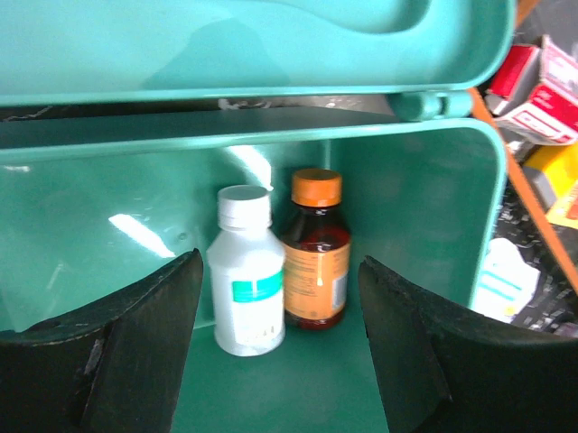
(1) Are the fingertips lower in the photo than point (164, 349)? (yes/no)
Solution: No.
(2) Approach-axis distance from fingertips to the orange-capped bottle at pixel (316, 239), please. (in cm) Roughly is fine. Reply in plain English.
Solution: The orange-capped bottle at pixel (316, 239) lies ahead of the gripper tips, along the gripper axis, by 4 centimetres.
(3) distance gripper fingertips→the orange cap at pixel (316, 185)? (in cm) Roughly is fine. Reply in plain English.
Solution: The orange cap at pixel (316, 185) lies roughly 7 centimetres from the fingertips.
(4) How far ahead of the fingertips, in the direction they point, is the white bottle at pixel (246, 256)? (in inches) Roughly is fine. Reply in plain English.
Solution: Looking down the gripper's axis, the fingertips are behind the white bottle at pixel (246, 256) by 1 inch.
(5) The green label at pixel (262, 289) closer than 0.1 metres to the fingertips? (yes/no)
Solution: yes
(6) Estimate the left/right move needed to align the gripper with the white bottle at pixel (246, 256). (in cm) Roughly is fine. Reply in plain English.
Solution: The side offset from the fingertips to the white bottle at pixel (246, 256) works out to 2 centimetres to the left.
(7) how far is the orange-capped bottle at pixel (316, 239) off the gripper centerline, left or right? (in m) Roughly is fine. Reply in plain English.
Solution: The off-center distance of the orange-capped bottle at pixel (316, 239) from the gripper centerline is 0.02 metres to the right.
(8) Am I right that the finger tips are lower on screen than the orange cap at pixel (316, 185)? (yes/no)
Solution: Yes.
